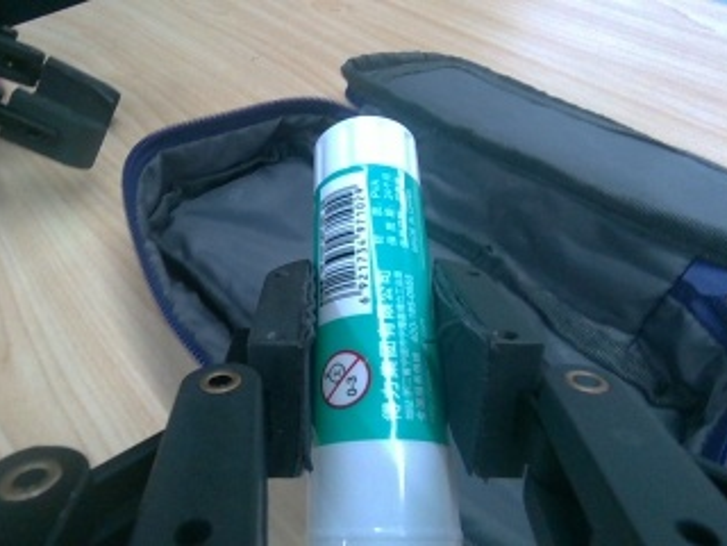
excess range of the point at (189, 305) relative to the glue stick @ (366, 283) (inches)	3.2
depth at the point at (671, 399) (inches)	6.6
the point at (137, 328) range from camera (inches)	7.5
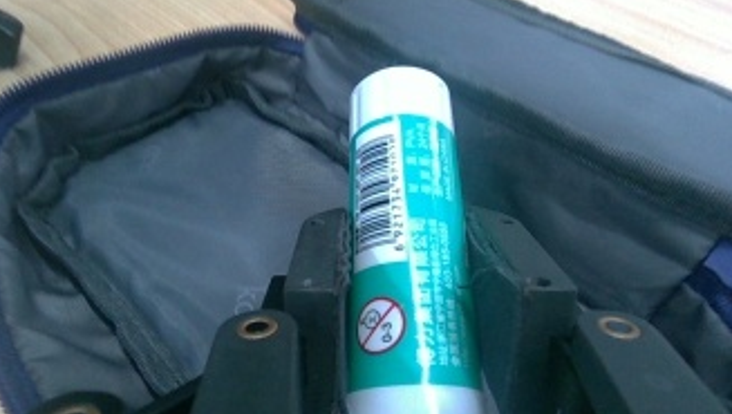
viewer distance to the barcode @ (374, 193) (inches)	3.9
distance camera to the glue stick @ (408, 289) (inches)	3.4
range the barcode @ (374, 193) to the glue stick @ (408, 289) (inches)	0.9
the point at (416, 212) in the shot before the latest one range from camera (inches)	4.4
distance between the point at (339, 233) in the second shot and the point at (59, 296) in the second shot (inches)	3.8
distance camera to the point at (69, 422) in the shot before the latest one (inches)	6.6
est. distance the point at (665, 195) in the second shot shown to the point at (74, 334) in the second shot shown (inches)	6.2
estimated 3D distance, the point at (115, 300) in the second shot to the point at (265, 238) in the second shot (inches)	1.9
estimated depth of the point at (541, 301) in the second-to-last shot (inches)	7.6
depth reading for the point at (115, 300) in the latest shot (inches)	5.5
